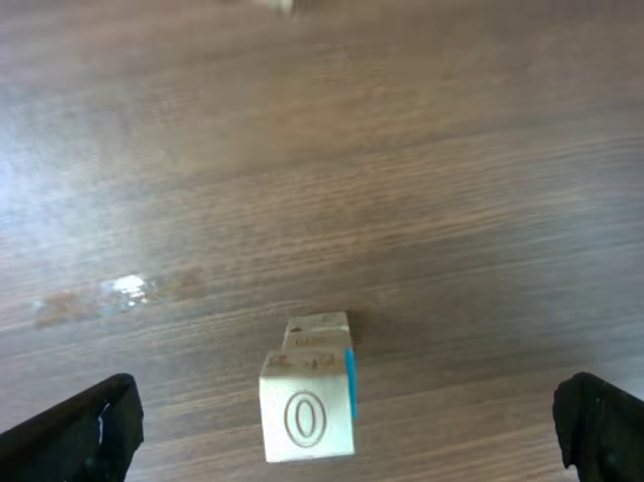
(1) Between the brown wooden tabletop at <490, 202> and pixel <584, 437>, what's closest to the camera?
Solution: Pixel <584, 437>
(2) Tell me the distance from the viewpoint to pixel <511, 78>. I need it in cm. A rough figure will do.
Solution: 23 centimeters
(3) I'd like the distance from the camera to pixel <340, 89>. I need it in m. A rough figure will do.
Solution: 0.23 meters
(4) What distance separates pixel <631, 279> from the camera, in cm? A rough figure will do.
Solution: 23 centimeters
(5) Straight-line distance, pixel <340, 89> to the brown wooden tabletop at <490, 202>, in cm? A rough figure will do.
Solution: 10 centimeters
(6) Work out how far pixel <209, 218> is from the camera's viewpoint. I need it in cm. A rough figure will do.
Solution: 23 centimeters
